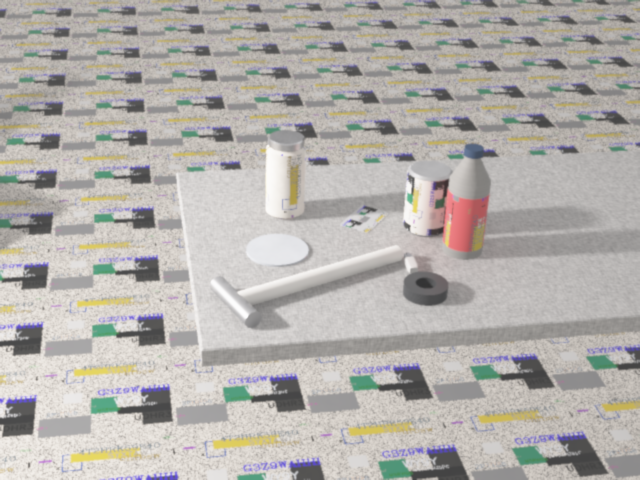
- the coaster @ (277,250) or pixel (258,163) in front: the coaster @ (277,250)
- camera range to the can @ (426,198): 1.67 m
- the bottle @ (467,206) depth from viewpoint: 1.60 m
